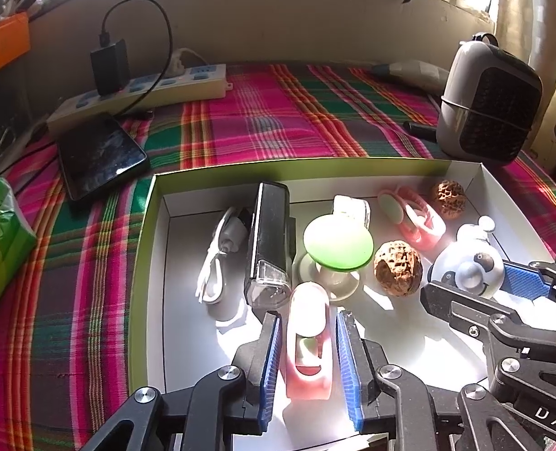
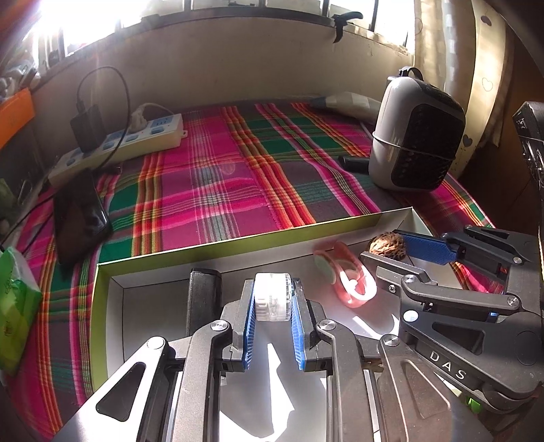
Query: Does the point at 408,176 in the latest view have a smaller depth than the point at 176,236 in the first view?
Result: No
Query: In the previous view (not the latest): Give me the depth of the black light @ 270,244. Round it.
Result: About 0.13 m
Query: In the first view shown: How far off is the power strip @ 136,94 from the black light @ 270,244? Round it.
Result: About 0.28 m
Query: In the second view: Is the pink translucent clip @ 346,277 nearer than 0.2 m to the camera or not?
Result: Yes
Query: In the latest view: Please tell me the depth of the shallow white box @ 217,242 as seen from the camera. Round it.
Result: About 0.12 m
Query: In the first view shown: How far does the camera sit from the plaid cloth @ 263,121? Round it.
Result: About 0.26 m
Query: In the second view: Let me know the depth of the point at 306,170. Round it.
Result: About 0.22 m
